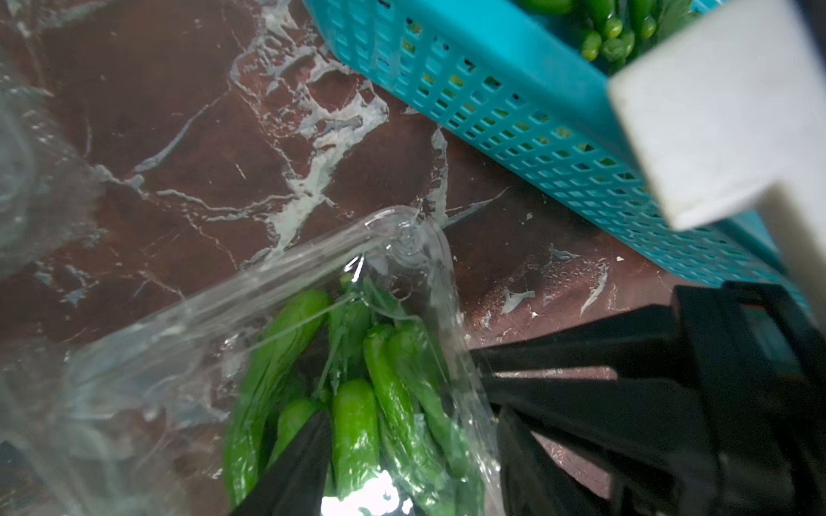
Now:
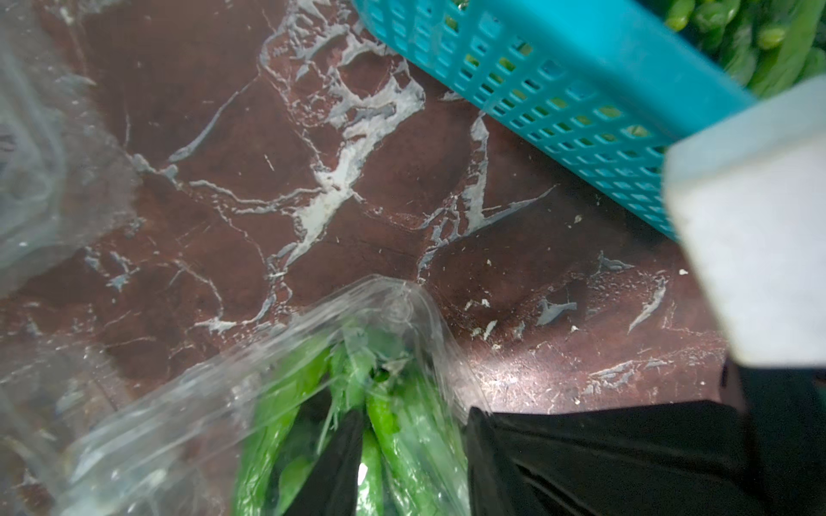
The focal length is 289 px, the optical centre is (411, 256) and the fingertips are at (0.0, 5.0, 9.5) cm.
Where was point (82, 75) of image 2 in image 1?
[38, 87]
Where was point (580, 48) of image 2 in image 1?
[507, 61]
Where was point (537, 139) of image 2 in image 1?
[488, 148]
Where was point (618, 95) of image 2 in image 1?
[544, 100]
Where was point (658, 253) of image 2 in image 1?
[597, 243]
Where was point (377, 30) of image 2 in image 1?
[342, 53]
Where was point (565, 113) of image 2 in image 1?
[508, 121]
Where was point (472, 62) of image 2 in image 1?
[428, 80]
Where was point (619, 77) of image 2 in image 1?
[542, 84]
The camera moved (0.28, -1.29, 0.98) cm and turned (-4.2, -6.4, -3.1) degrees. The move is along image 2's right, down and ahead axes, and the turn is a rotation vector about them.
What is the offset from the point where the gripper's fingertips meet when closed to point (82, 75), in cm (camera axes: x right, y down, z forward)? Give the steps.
Match in image 1: (38, 87)
Lens distortion: small
With the camera's turn undone = (38, 87) rotated by (4.2, 6.4, 3.1) degrees = (109, 63)
Shift in x = 109 − 82 = 27 px
Pixels from centre = 109 − 411 = -302 px
Depth = (focal length × move right − pixels from centre × move ahead) ÷ shift = (289 × 0.28 − (-302) × 0.98) ÷ 27 = (80.92 − (-295.96)) ÷ 27 = 376.88 ÷ 27 = 14.0 cm
Right of the camera ≈ -16.0 cm
Down from the camera ≈ -8.2 cm
From the fingertips = (right, down, depth) − fingertips = (-16.0, -8.2, 14.0) − (0.0, 5.0, 9.5) = (-16.0, -13.2, 4.5) cm
Between the fingers? no
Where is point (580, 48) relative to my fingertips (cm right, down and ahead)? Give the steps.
Match in image 1: (507, 61)
Lens distortion: small, but non-square pixels can throw off triangulation
Depth ≈ 7.6 cm
Right of the camera ≈ 4.4 cm
Down from the camera ≈ -5.1 cm
From the fingertips = (right, down, depth) − fingertips = (4.4, -5.1, 7.6) − (0.0, 5.0, 9.5) = (4.4, -10.1, -1.9) cm
Between the fingers? no
